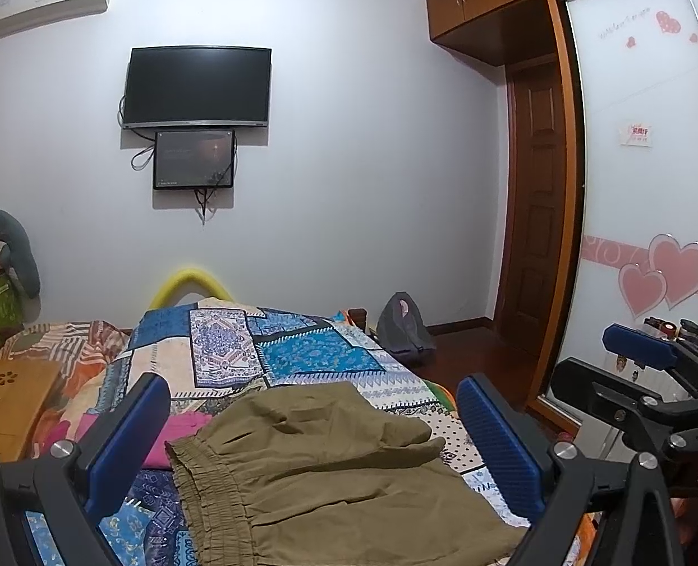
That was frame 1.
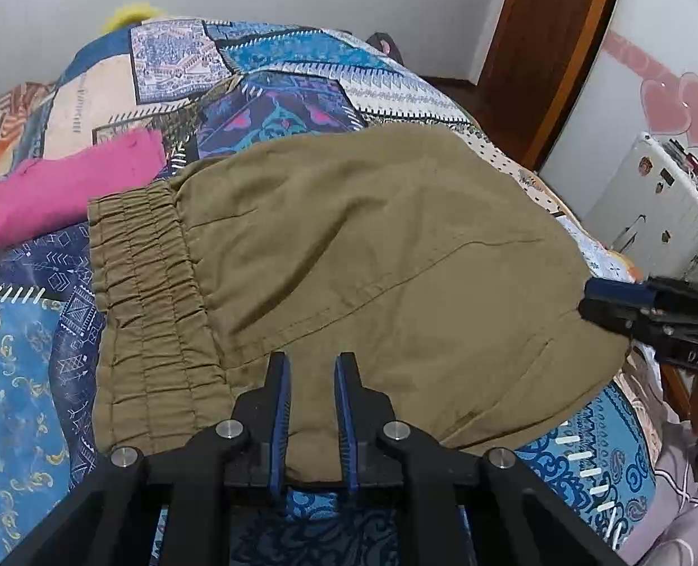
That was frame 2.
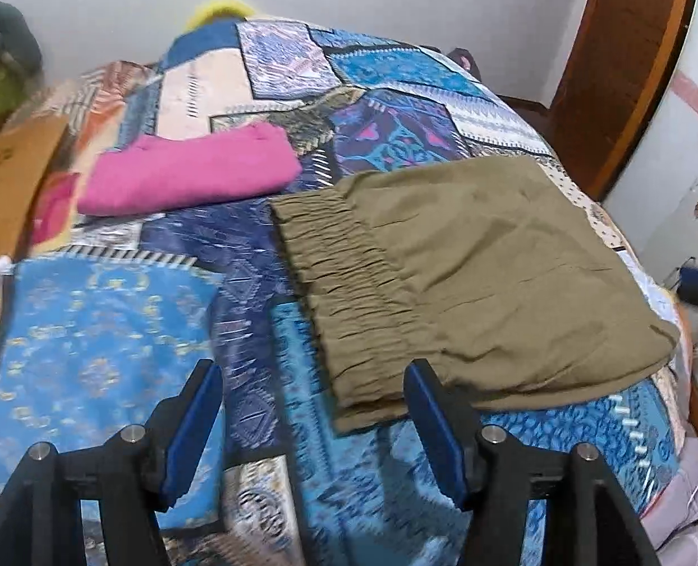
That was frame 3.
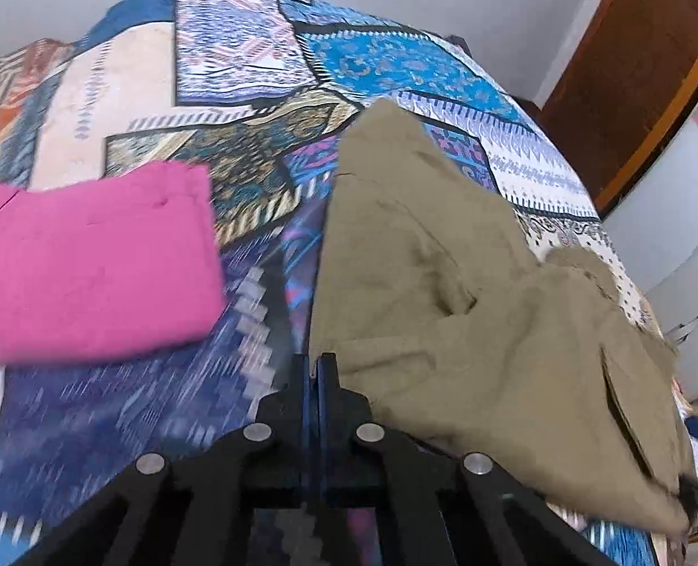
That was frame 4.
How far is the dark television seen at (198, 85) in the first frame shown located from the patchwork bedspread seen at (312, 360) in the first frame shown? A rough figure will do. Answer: ~1.4 metres
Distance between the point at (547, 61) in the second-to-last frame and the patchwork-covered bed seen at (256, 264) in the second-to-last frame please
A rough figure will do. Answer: I'd say 2.6 metres.
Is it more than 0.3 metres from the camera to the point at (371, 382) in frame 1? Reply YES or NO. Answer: YES
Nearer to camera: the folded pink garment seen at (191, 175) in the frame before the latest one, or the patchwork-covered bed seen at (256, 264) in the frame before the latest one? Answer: The patchwork-covered bed is nearer.
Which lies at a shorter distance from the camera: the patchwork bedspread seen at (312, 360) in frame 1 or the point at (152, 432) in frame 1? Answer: The point at (152, 432) in frame 1 sits closer.
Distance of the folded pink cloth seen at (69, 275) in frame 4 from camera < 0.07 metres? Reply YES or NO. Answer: NO
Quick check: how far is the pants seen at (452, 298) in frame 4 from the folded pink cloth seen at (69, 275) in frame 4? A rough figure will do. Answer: Looks like 0.2 metres.
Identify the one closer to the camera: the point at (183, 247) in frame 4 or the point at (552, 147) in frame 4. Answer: The point at (183, 247) in frame 4 is nearer the lens.
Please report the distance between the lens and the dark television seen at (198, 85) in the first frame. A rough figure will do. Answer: Looks like 1.3 metres.
